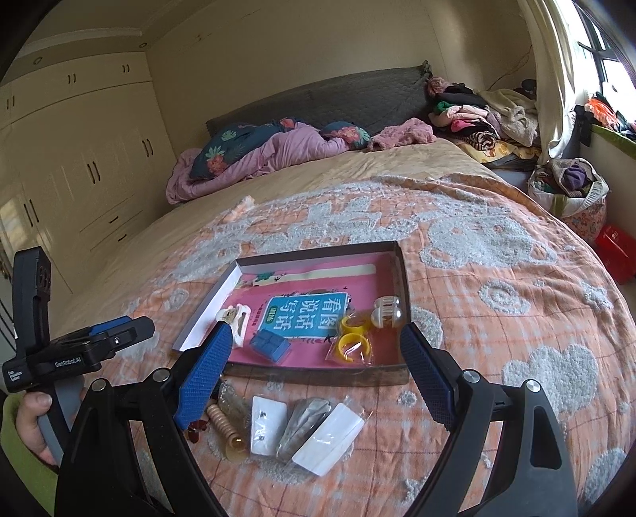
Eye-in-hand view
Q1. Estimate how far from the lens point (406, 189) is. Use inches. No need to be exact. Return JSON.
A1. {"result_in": 27}

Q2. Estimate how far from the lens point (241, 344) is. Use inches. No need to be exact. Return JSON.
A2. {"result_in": 12}

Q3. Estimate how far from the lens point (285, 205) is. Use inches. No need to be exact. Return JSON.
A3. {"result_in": 31}

